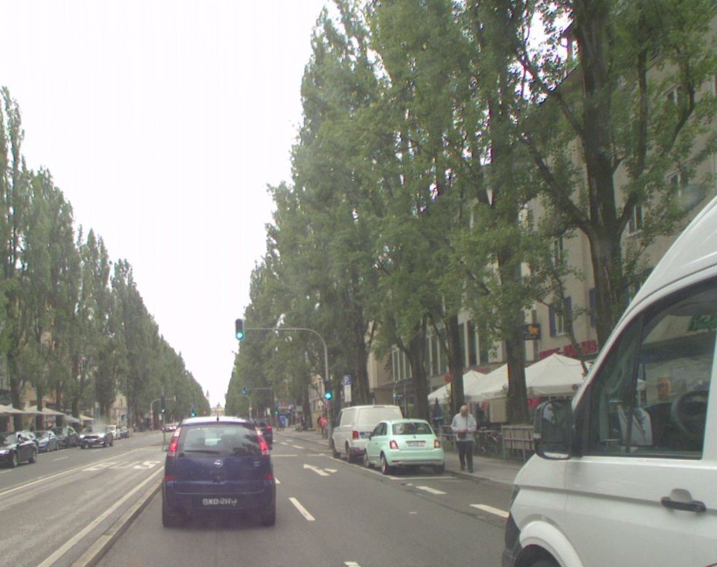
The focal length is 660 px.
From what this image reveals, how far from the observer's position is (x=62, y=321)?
6383cm

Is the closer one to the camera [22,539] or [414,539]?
[22,539]

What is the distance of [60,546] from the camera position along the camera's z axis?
6638 millimetres

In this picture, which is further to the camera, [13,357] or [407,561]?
[13,357]

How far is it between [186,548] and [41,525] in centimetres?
244

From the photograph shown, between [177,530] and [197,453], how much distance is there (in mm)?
1089

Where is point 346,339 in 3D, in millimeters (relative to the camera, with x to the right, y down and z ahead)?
(-1107, 4110, 50059)

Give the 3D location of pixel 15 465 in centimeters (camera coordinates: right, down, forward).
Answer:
(-1349, 687, 2325)

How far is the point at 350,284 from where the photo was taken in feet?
147

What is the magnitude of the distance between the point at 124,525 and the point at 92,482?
6.50m

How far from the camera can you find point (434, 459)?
17394mm

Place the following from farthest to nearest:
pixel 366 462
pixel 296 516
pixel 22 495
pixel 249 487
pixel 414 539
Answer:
pixel 366 462 → pixel 22 495 → pixel 296 516 → pixel 249 487 → pixel 414 539

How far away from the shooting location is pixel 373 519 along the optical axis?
9.59 meters

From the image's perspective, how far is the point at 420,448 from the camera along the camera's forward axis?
17769mm

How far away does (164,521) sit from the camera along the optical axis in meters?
8.60

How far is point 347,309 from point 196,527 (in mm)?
36058

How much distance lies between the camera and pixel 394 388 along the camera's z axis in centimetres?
7296

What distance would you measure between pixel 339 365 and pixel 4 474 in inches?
1113

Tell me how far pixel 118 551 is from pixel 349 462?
51.8 feet

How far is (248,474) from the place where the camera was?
8.65 m

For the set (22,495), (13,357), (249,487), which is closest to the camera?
(249,487)

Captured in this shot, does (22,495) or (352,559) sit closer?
(352,559)

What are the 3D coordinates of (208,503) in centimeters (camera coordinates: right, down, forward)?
(-201, 290, 845)
